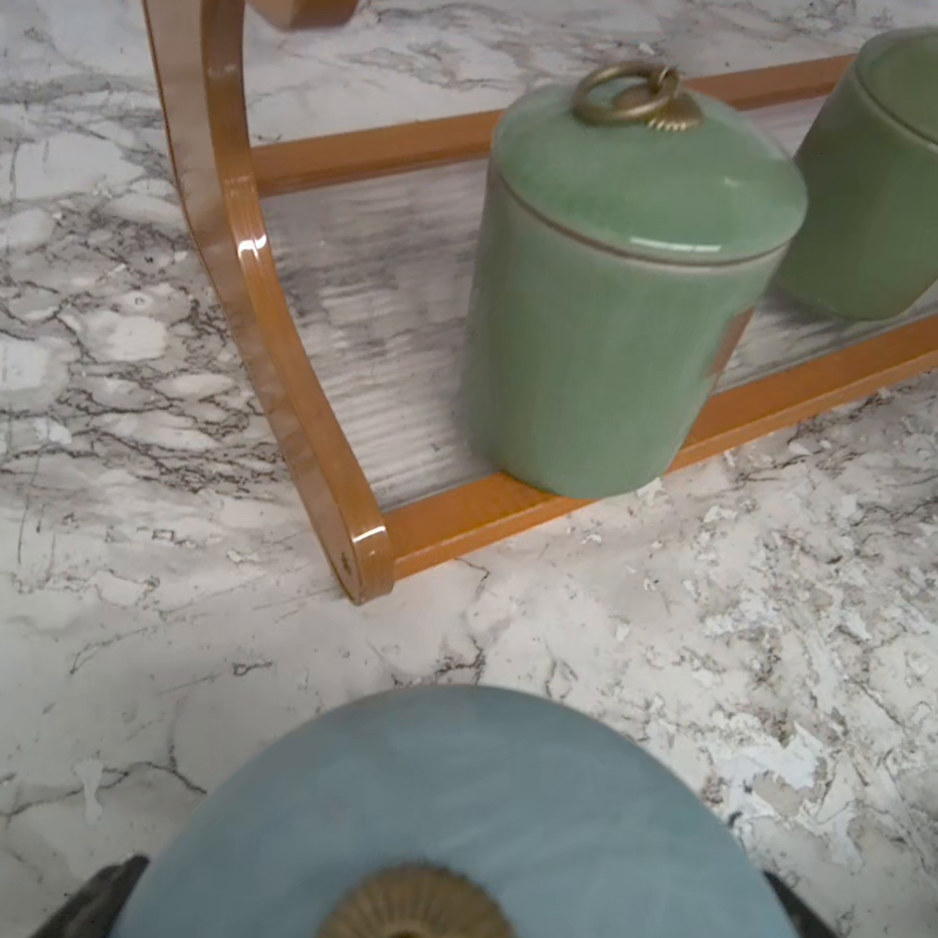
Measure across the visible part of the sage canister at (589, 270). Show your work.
True size ~ 7.0 cm
Edge pixels: (483, 214), (732, 346)
Size in pixels = sqrt((732 - 483)**2 + (346 - 214)**2) = 282 px
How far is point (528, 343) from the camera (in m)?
0.17
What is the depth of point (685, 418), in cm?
19.0
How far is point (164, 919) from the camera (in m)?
0.07
